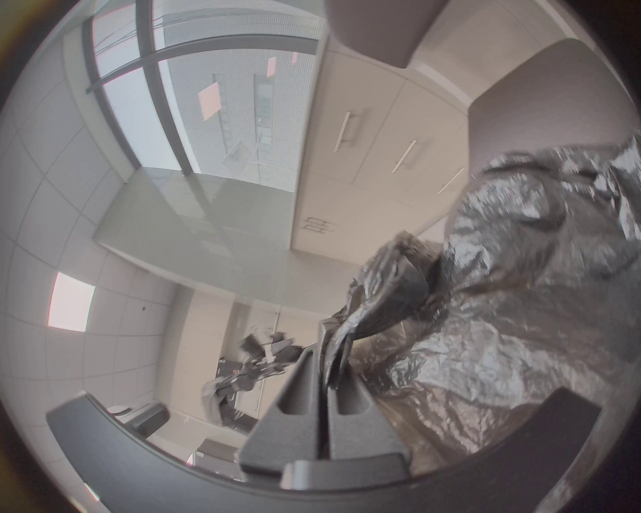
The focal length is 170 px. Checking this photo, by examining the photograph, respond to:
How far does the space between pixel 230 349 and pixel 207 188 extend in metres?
2.44

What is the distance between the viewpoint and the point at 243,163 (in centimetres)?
130.5

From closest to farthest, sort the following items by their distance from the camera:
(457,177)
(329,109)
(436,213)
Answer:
(329,109), (457,177), (436,213)

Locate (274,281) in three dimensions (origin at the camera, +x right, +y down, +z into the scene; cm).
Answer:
(-33.9, 17.9, 125.2)

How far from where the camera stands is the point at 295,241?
127.3cm

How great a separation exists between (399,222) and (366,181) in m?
0.33

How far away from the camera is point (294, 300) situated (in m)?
1.24

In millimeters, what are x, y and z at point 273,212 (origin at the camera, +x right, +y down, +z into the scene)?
(-408, -381, 1446)

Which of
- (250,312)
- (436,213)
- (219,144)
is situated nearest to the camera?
(436,213)

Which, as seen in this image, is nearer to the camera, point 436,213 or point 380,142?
point 380,142

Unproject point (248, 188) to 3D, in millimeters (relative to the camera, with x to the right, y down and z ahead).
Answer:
(-672, -636, 1478)

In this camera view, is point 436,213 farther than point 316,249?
No

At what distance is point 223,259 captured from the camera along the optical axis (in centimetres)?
120.7

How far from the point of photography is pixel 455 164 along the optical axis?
1.568 feet

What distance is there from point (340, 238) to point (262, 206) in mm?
772

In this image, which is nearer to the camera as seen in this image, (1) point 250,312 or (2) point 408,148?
(2) point 408,148

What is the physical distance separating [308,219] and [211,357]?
2.66m

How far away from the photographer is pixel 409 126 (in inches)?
16.30

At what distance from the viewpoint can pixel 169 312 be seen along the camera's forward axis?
92.75 inches

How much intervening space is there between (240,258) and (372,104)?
1.23m

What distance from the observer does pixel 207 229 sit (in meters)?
1.25

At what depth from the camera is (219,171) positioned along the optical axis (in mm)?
1402

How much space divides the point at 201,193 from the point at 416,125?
1.68 metres
